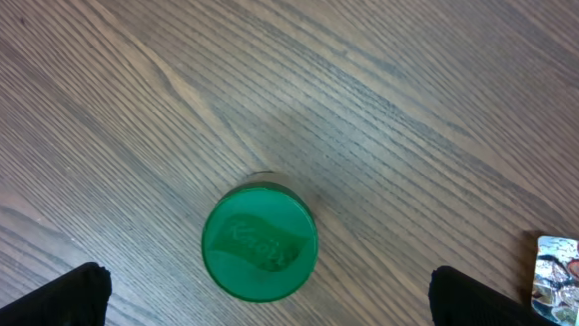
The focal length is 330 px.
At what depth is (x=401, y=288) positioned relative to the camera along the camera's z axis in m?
0.27

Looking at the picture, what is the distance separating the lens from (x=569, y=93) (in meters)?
0.26

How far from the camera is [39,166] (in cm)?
25.8

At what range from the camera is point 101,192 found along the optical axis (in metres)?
0.26

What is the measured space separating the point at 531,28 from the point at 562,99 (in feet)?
0.20

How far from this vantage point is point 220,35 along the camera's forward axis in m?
0.26

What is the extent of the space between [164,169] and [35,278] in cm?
14.6

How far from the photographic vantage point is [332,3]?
25.6 cm

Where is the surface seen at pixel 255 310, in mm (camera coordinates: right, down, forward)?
(-29, 122, 266)

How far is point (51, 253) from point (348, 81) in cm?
28.4

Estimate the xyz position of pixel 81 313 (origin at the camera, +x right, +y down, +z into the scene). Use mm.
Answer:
(-52, 37, 78)

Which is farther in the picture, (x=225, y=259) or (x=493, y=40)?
(x=493, y=40)

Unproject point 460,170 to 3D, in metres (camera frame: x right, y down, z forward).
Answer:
(0.137, 0.006, 0.264)

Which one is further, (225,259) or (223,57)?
(223,57)

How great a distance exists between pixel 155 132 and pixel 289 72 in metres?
0.12

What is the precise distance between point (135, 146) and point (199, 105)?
62 millimetres

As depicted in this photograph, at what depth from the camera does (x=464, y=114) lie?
262mm

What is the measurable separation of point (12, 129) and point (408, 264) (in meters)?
0.34

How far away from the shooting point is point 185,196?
261 mm

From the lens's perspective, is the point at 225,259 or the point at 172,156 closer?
the point at 225,259

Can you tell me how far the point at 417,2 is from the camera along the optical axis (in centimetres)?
25.7
